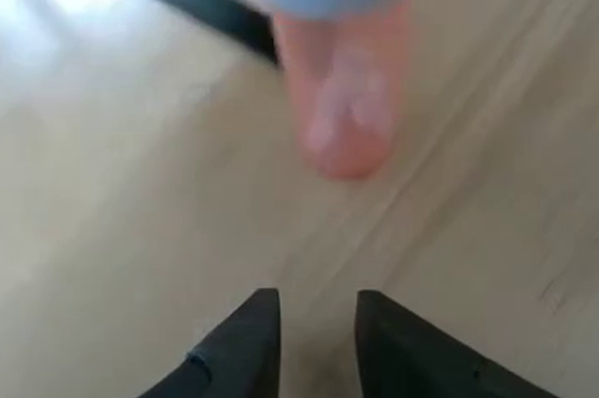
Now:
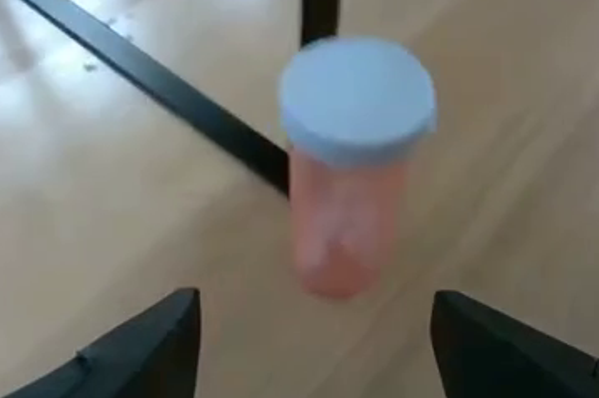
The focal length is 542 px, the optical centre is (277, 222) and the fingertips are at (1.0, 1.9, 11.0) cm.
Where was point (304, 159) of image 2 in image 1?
[288, 17]
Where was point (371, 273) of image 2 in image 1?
[386, 143]
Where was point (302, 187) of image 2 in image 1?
[292, 52]
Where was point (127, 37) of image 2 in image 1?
out of view
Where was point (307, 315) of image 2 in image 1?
[321, 200]
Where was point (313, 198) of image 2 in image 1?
[304, 61]
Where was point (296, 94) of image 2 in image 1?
out of view
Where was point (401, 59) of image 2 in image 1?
out of view
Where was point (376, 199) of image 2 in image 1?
[373, 47]
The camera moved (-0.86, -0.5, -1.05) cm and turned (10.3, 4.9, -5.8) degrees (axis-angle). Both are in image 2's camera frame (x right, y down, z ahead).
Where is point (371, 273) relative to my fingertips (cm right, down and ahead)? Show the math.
In image 1: (386, 143)
Lens distortion: small
Corrected for the turn = (386, 143) rotated by (-10.3, -4.9, 5.8) degrees = (340, 250)
Parallax in x = 340 - 371 = -31 px
Pixels from centre = 340 - 277 = 63 px
Depth = (focal length · move right - pixels from centre · move ahead) / parallax = (542 · (-0.86) - 63 · (-1.05)) / (-31) = (-466.12 - (-66.15)) / (-31) = -399.97 / (-31) = 12.9 cm
Right of the camera = (x - centre x) · depth / focal length = (371 - 277) · 12.9 / 542 = 2.2 cm
Down from the camera = (y - centre y) · depth / focal length = (273 - 222) · 12.9 / 542 = 1.2 cm
From the fingertips = (right, down, depth) - fingertips = (2.2, 1.2, 12.9) - (1.0, 1.9, 11.0) = (1.2, -0.7, 1.9) cm
If I closed now, would that point be between the fingertips? no
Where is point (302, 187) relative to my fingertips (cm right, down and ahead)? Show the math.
In image 1: (292, 52)
Lens distortion: small
Corrected for the turn = (292, 52) rotated by (-10.3, -4.9, 5.8) degrees = (258, 154)
Parallax in x = 258 - 302 = -44 px
Pixels from centre = 258 - 277 = -19 px
Depth = (focal length · move right - pixels from centre · move ahead) / parallax = (542 · (-0.86) - (-19) · (-1.05)) / (-44) = (-466.12 - 19.95) / (-44) = -486.07 / (-44) = 11.0 cm
Right of the camera = (x - centre x) · depth / focal length = (302 - 277) · 11.0 / 542 = 0.5 cm
Down from the camera = (y - centre y) · depth / focal length = (187 - 222) · 11.0 / 542 = -0.7 cm
From the fingertips = (right, down, depth) - fingertips = (0.5, -0.7, 11.0) - (1.0, 1.9, 11.0) = (-0.5, -2.6, 0.0) cm
If I closed now, would that point be between the fingertips? no
